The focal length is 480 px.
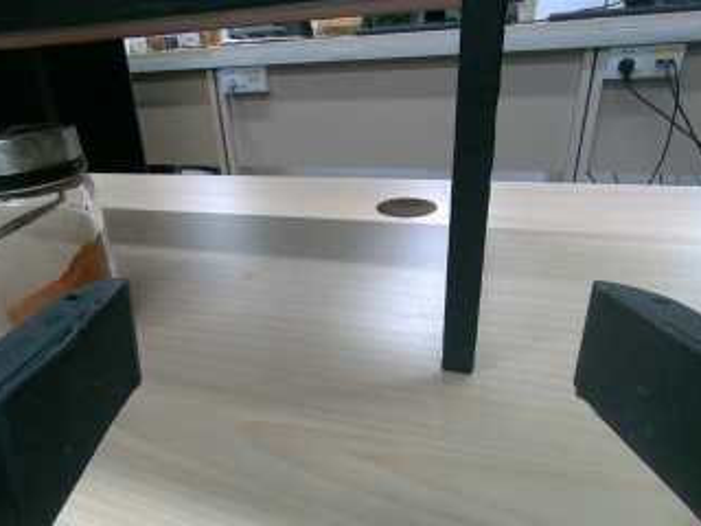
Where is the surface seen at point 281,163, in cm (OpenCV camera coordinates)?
(-23.1, -33.0, 156.9)

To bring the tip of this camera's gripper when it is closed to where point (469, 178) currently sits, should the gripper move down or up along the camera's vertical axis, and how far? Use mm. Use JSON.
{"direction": "up", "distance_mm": 41}

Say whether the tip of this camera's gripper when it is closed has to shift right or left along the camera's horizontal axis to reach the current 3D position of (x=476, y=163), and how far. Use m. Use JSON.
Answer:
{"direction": "right", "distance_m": 0.050}

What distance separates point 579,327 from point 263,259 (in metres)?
0.216

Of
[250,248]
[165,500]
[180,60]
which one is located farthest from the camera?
[180,60]

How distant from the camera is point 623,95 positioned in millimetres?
1188

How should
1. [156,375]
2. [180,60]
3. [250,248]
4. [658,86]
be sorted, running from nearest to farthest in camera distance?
1. [156,375]
2. [250,248]
3. [658,86]
4. [180,60]

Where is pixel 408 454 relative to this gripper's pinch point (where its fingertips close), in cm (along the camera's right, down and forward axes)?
(2.3, 6.9, 7.7)

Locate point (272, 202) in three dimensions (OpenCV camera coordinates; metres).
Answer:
(-0.082, -0.063, 0.497)

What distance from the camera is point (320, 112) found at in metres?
1.444

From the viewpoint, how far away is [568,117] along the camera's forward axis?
1.238 metres

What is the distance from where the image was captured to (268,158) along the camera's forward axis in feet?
5.200

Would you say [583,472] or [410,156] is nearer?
[583,472]

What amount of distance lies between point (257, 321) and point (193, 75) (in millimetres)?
1534

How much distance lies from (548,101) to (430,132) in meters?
0.300

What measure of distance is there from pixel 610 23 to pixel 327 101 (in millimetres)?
731

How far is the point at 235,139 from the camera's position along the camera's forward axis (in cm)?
160.6

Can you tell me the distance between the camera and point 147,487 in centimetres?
17.4

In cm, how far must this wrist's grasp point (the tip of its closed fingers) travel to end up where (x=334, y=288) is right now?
20.6

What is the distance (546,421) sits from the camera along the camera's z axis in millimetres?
205

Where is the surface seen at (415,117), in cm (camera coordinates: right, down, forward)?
(17.7, -40.5, 134.4)

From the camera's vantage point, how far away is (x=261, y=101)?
1.507 metres

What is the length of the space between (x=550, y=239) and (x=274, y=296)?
22.1 cm

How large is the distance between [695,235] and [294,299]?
313 millimetres

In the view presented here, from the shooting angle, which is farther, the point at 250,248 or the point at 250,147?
the point at 250,147

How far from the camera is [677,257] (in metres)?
0.347

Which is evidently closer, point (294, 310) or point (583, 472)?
point (583, 472)
